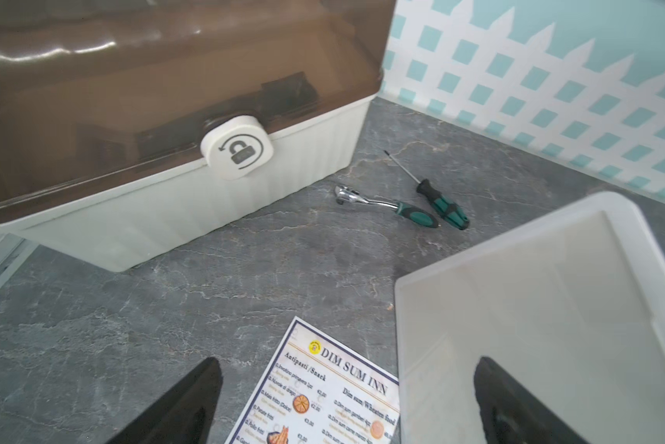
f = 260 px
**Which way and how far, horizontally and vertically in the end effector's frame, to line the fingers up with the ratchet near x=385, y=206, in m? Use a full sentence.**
The alignment correction needed for the ratchet near x=385, y=206 in the end effector's frame is 0.055 metres right and 0.049 metres down.

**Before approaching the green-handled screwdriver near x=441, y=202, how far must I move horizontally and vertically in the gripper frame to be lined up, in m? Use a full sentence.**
To line the gripper up with the green-handled screwdriver near x=441, y=202 in its own frame, it should move 0.136 metres right and 0.050 metres down.

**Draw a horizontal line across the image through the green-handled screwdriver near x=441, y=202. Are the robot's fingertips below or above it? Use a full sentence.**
In the image, the robot's fingertips are below the green-handled screwdriver near x=441, y=202.

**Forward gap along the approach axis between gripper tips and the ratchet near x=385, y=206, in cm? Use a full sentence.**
Counting only the direction the gripper points, the ratchet near x=385, y=206 is ahead of the jaw tips by 26.4 centimetres.

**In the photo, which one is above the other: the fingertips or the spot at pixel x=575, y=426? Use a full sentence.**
The fingertips appear above the spot at pixel x=575, y=426 in the photo.

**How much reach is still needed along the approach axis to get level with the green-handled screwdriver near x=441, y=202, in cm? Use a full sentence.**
Depth-wise, along the approach, the green-handled screwdriver near x=441, y=202 lies in front of the fingers by 27.8 centimetres.

